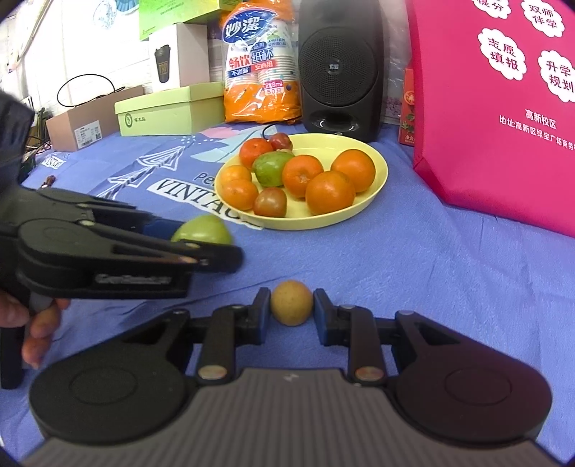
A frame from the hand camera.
<question>Where along the depth axis is the yellow plate at pixel x=326, y=148, counting from the camera?
(A) 237 millimetres (B) 114 millimetres (C) 342 millimetres (D) 165 millimetres</question>
<answer>(C) 342 millimetres</answer>
<question>The orange at pixel x=330, y=192: how wide?
(A) 166 millimetres (B) 42 millimetres (C) 84 millimetres</question>
<answer>(B) 42 millimetres</answer>
<question>How far away does the pink bag at pixel x=494, y=72 sit from the point where this was shot?
(A) 188 millimetres (B) 868 millimetres (C) 404 millimetres</question>
<answer>(A) 188 millimetres</answer>
<question>For the log: distance between the pink bag at pixel x=494, y=72 and the yellow plate at pixel x=326, y=148?
(A) 242 millimetres (B) 402 millimetres (C) 669 millimetres (D) 146 millimetres</question>
<answer>(A) 242 millimetres</answer>
<question>Ranking the green fruit at pixel x=268, y=166 and the orange at pixel x=330, y=192 by distance from the camera, which comes out farther?
(A) the green fruit (B) the orange</question>
<answer>(A) the green fruit</answer>
